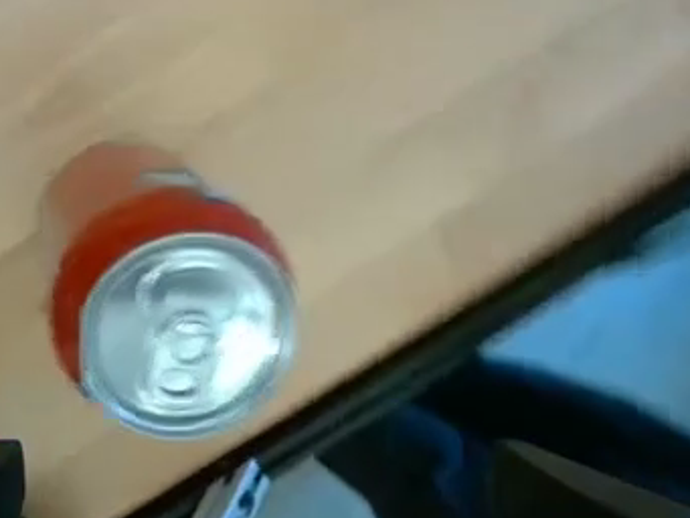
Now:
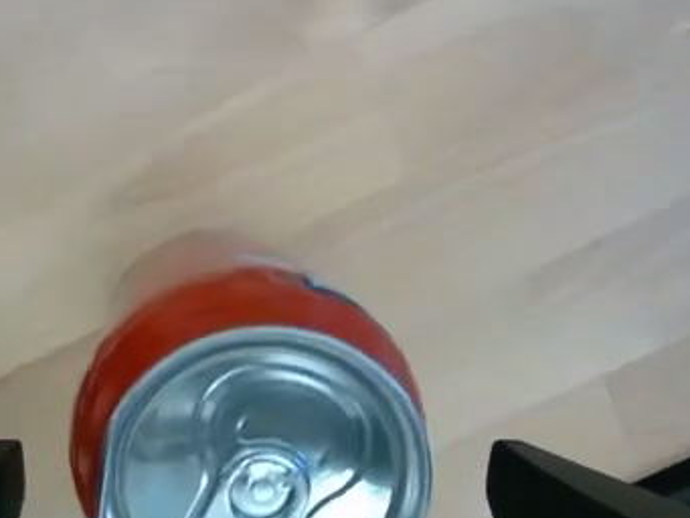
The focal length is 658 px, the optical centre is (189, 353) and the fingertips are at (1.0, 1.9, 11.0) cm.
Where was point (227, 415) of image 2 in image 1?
[156, 297]
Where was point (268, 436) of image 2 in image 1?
[187, 307]
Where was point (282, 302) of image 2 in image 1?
[185, 214]
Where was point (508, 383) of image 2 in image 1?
[361, 236]
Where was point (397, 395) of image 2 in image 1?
[266, 269]
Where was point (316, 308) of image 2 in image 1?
[210, 215]
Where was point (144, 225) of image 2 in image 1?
[54, 143]
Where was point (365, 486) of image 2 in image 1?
[253, 331]
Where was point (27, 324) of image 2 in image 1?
out of view
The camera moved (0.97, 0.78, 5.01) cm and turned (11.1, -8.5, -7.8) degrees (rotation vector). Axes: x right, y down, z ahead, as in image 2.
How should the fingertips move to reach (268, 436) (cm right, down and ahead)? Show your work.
In image 1: (187, 307)
Lens distortion: small
Without the rotation = (187, 307) rotated by (-11.1, 8.5, 7.8) degrees = (283, 442)
Disparity in x = 283 - 268 = 15 px
Pixels from centre = 283 - 189 = 94 px
Depth = (focal length · move right - pixels from centre · move ahead) / disparity = (658 · 0.97 - 94 · 5.01) / 15 = (638.26 - 470.94) / 15 = 167.32 / 15 = 11.2 cm
Right of the camera = (x - centre x) · depth / focal length = (268 - 189) · 11.2 / 658 = 1.3 cm
Down from the camera = (y - centre y) · depth / focal length = (436 - 353) · 11.2 / 658 = 1.4 cm
Offset = (right, down, depth) - fingertips = (1.3, 1.4, 11.2) - (1.0, 1.9, 11.0) = (0.3, -0.5, 0.2) cm
Between the fingers? yes
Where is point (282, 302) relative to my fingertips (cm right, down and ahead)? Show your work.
In image 1: (185, 214)
Lens distortion: small
Without the rotation = (185, 214) rotated by (-11.1, 8.5, 7.8) degrees = (292, 350)
Disparity in y = 350 - 302 = 48 px
Pixels from centre = 350 - 353 = -3 px
Depth = (focal length · move down - pixels from centre · move ahead) / disparity = (658 · 0.78 - (-3) · 5.01) / 48 = (513.24 - (-15.03)) / 48 = 528.27 / 48 = 11.0 cm
Right of the camera = (x - centre x) · depth / focal length = (282 - 189) · 11.0 / 658 = 1.6 cm
Down from the camera = (y - centre y) · depth / focal length = (302 - 353) · 11.0 / 658 = -0.9 cm
Offset = (right, down, depth) - fingertips = (1.6, -0.9, 11.0) - (1.0, 1.9, 11.0) = (0.6, -2.8, 0.0) cm
Between the fingers? no
